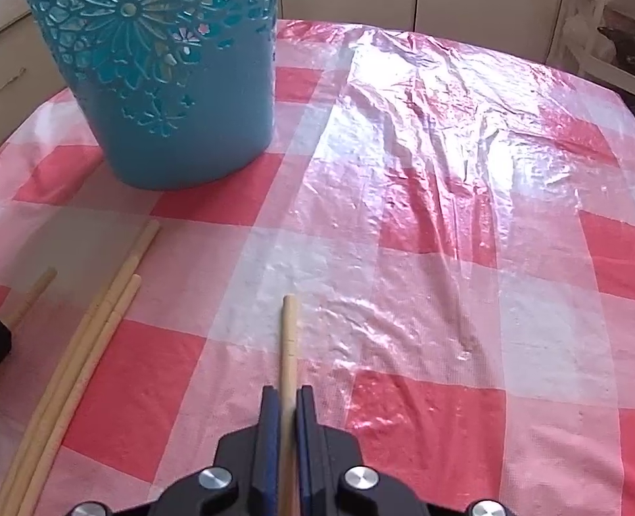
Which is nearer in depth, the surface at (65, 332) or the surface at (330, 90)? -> The surface at (65, 332), by the look of it.
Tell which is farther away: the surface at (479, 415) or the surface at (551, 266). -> The surface at (551, 266) is deeper.
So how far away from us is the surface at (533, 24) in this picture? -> About 79.9 cm.
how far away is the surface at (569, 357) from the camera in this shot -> Depth: 13.4 cm.
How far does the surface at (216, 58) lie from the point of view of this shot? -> 14.9 cm.
